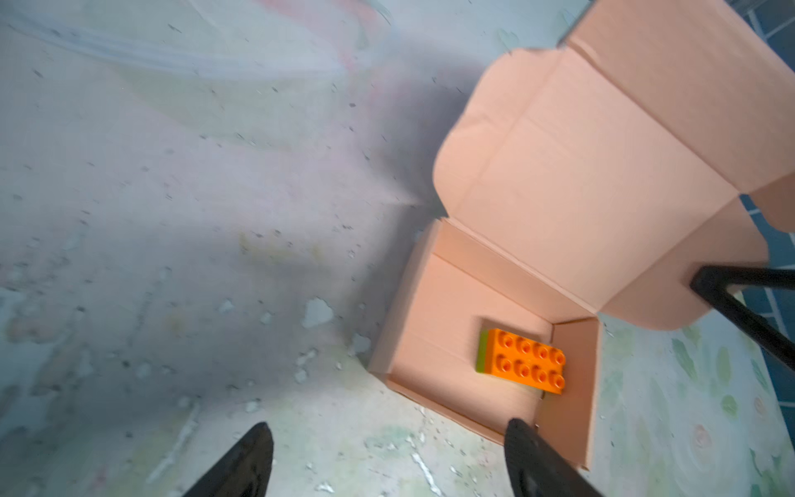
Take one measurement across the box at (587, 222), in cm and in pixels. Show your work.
Actual span ≈ 19.8 cm
Edge pixels: (463, 113), (696, 318)
Apparent span = √((696 − 463)² + (318 − 113)²) = 310 px
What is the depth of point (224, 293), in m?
0.17
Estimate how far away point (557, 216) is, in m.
0.19
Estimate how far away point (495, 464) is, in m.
0.21
